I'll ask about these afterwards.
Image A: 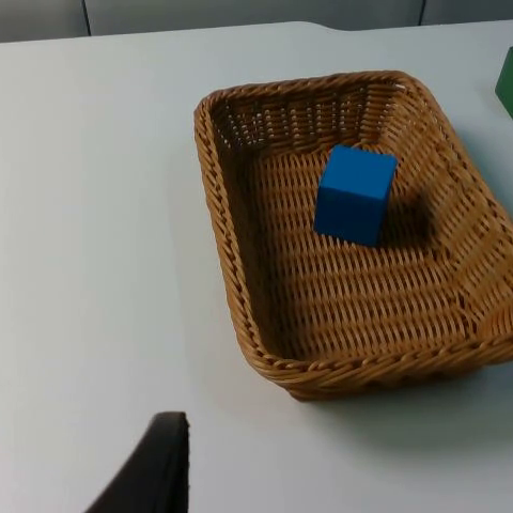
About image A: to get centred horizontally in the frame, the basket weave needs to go left.
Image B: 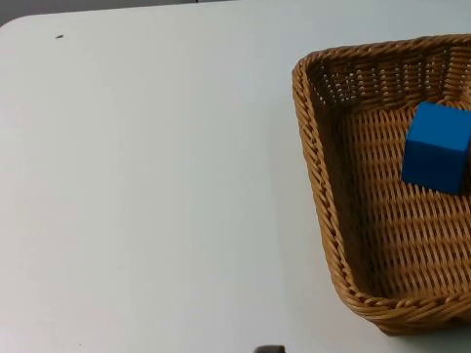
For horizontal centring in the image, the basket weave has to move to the left.
